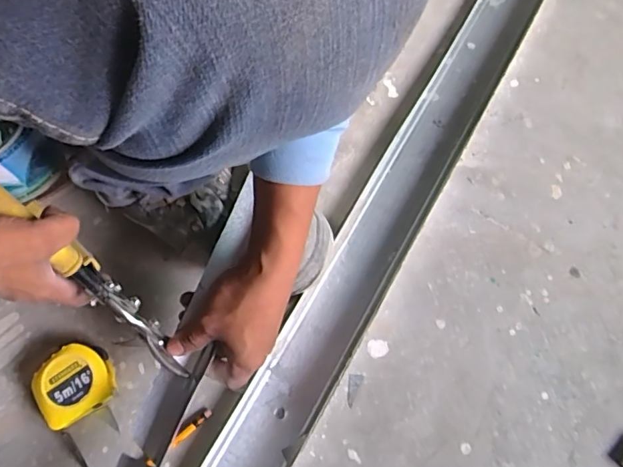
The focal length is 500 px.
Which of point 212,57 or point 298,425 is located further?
point 298,425

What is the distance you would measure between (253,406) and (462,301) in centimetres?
25.3

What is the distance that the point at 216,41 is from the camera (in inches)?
4.93

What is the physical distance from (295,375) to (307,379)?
13 millimetres

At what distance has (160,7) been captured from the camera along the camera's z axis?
114 millimetres

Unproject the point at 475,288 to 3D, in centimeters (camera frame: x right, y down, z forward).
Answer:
(18.2, 6.1, 55.2)

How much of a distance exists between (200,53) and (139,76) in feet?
0.057

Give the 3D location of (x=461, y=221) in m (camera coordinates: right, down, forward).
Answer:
(0.175, -0.013, 0.582)

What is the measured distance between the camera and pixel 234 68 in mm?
137

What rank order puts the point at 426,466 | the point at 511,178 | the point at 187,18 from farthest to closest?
1. the point at 511,178
2. the point at 426,466
3. the point at 187,18

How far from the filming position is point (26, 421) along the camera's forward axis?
48.8 cm

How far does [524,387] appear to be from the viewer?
20.33 inches

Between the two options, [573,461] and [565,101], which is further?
[565,101]

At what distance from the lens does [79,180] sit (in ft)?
1.490

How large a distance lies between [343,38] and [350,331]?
1.414ft

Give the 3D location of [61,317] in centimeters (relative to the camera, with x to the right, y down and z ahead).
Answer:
(-27.0, 9.2, 52.8)

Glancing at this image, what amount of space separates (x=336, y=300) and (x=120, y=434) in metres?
0.261

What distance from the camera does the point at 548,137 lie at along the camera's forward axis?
2.064 feet

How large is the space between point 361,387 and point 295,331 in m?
0.092

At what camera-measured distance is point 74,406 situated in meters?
0.464

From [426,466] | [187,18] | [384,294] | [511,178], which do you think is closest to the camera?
[187,18]

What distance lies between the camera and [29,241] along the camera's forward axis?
35.6 cm

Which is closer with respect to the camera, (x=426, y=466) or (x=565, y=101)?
(x=426, y=466)
